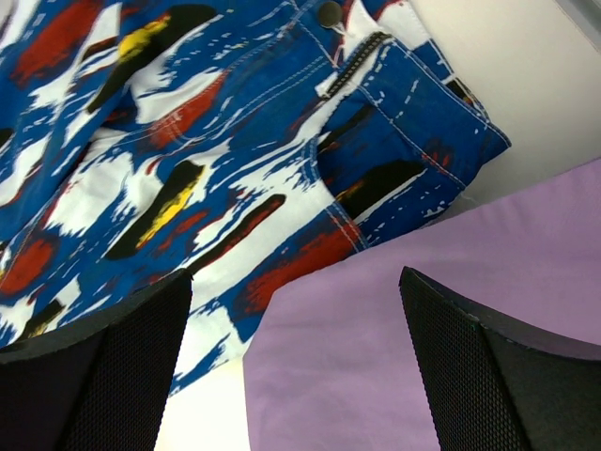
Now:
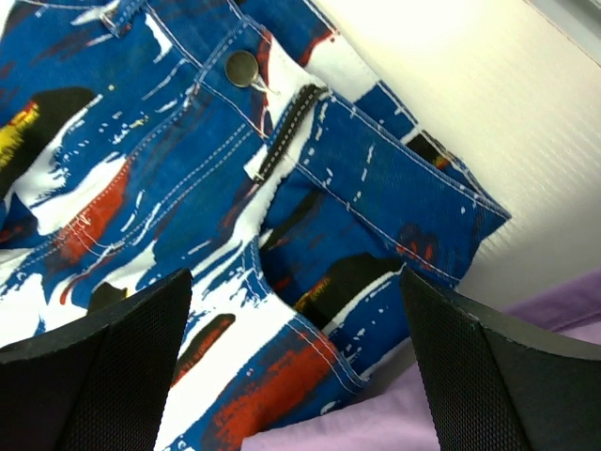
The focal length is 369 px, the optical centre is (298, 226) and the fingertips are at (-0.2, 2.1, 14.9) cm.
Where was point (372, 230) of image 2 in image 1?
[405, 141]
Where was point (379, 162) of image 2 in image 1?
[420, 91]
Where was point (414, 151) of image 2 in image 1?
[448, 87]
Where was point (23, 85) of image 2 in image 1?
out of view
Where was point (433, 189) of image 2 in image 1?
[457, 114]
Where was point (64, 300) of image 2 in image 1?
[149, 170]
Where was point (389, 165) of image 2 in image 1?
[427, 95]
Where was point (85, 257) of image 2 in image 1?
[170, 145]
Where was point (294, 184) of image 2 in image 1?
[354, 100]
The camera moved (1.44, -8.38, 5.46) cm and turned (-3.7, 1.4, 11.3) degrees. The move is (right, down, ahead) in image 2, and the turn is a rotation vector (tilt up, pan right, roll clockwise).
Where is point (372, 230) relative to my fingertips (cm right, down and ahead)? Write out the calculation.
Match in image 1: (405, 141)
Lens distortion: small
Corrected for the turn = (405, 141) rotated by (3.7, -1.4, -11.3) degrees = (376, 97)
Disparity in y = 97 - 230 = -133 px
Pixels from centre = 97 - 226 = -129 px
Depth = (focal length * move down - pixels from centre * move ahead) / disparity = (369 * (-8.38) - (-129) * 5.46) / (-133) = (-3092.22 - (-704.34)) / (-133) = -2387.88 / (-133) = 18.0 cm
Right of the camera = (x - centre x) * depth / focal length = (372 - 298) * 18.0 / 369 = 3.6 cm
Down from the camera = (y - centre y) * depth / focal length = (230 - 226) * 18.0 / 369 = 0.2 cm
From the fingertips = (right, down, depth) - fingertips = (3.6, 0.2, 18.0) - (-0.2, 2.1, 14.9) = (3.8, -1.9, 3.1) cm
Between the fingers? no
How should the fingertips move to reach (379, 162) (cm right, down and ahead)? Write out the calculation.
Match in image 1: (420, 91)
Lens distortion: small
Corrected for the turn = (420, 91) rotated by (3.7, -1.4, -11.3) degrees = (382, 43)
Disparity in y = 43 - 162 = -119 px
Pixels from centre = 43 - 226 = -183 px
Depth = (focal length * move down - pixels from centre * move ahead) / disparity = (369 * (-8.38) - (-183) * 5.46) / (-119) = (-3092.22 - (-999.18)) / (-119) = -2093.04 / (-119) = 17.6 cm
Right of the camera = (x - centre x) * depth / focal length = (379 - 298) * 17.6 / 369 = 3.9 cm
Down from the camera = (y - centre y) * depth / focal length = (162 - 226) * 17.6 / 369 = -3.1 cm
From the fingertips = (right, down, depth) - fingertips = (3.9, -3.1, 17.6) - (-0.2, 2.1, 14.9) = (4.1, -5.2, 2.7) cm
Between the fingers? no
